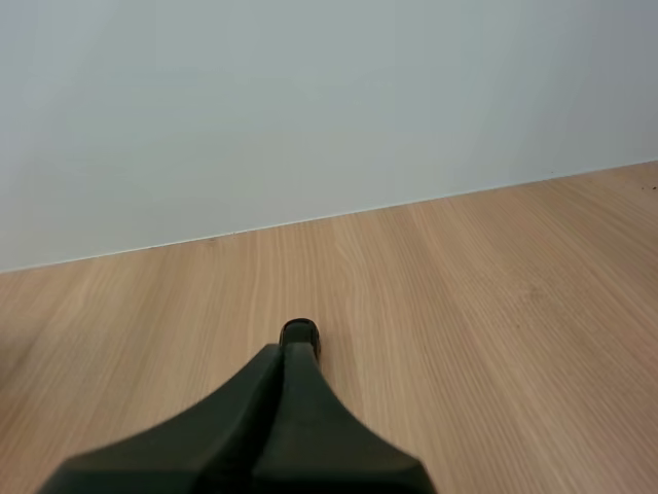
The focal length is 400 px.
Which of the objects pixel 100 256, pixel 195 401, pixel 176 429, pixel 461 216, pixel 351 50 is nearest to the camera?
pixel 176 429

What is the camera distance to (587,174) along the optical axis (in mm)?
430

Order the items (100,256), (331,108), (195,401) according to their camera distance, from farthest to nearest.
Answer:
(100,256)
(331,108)
(195,401)

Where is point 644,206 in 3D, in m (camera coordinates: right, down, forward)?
(0.292, -0.042, 0.368)

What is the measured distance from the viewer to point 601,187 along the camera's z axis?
0.405 m

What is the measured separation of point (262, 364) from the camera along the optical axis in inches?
3.87

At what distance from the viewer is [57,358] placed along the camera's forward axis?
316 mm

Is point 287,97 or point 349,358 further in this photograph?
point 287,97

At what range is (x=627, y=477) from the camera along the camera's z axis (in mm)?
192

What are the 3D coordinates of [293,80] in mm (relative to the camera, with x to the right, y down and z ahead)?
(-34, -152, 355)

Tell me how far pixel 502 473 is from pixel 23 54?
45.3 centimetres

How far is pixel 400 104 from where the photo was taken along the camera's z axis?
37.6 cm

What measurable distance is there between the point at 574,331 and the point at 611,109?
0.876 feet

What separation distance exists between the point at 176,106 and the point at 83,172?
0.117 meters

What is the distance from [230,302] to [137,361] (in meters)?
0.084

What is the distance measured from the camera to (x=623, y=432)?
209 millimetres

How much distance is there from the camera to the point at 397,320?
0.975 feet

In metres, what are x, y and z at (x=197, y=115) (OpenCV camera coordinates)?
(-0.123, -0.124, 0.364)

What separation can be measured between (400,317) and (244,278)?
0.495 feet

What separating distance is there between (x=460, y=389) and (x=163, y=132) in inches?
13.02

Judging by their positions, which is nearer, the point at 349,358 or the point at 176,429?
the point at 176,429

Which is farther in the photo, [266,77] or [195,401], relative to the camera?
[266,77]

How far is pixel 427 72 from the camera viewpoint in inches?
14.25
